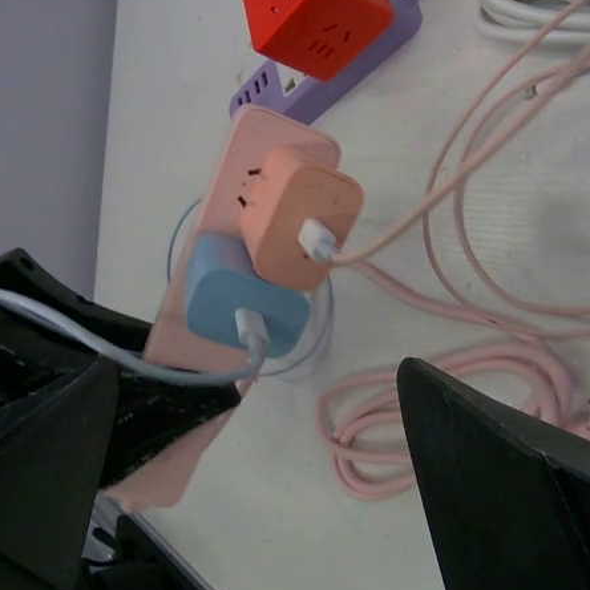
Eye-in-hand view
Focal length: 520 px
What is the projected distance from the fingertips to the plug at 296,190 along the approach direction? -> 5.4 centimeters
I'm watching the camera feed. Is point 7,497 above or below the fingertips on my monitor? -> below
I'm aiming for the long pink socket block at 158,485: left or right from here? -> left
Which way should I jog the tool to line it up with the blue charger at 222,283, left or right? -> left
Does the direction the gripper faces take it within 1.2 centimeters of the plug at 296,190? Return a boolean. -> false
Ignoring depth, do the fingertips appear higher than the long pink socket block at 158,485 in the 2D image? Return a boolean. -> true
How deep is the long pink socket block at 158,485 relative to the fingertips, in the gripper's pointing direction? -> 1.3 centimeters
